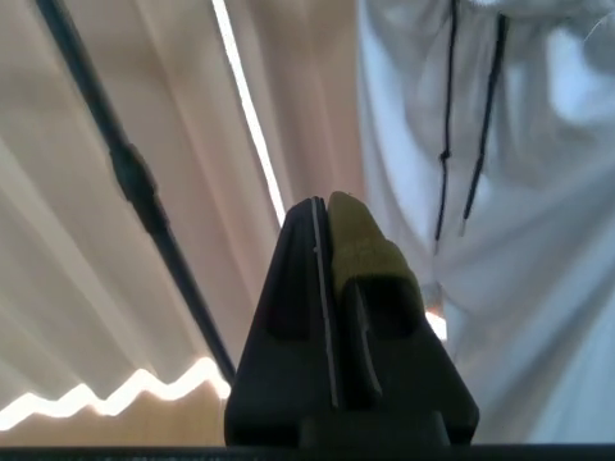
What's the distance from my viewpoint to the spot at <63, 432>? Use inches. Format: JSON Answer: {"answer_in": 47.1}
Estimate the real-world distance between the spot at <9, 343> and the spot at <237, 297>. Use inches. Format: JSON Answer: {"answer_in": 23.0}
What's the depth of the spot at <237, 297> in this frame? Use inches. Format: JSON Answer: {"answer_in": 40.3}
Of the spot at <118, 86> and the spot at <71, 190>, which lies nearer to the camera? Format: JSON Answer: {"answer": "spot at <118, 86>"}
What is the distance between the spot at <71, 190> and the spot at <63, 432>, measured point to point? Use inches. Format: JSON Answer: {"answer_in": 32.3}
